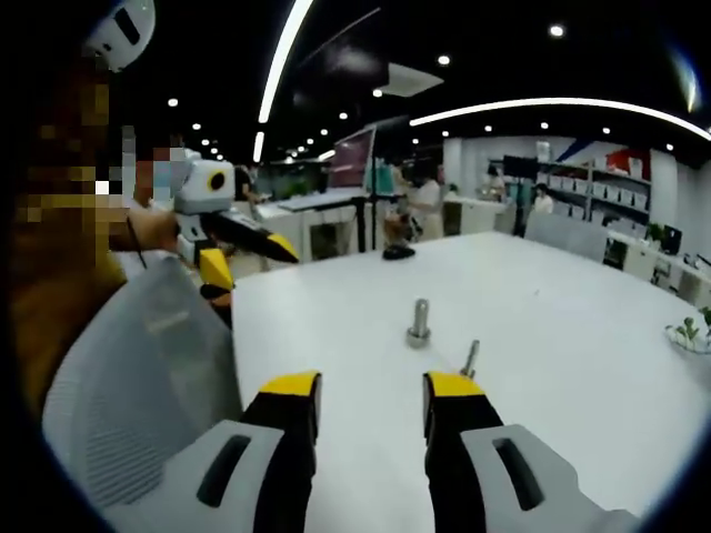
deeper of the point at x=267, y=89 and the point at x=409, y=370:
the point at x=267, y=89
distance camera to the point at x=344, y=363:
11.3 inches
nearer to lens (the point at x=307, y=356 / the point at x=448, y=318):
the point at x=307, y=356
line length the point at x=409, y=370 to the point at x=379, y=375:
1.5 inches
the point at x=448, y=318 distance from the point at x=267, y=89:
144.2 inches
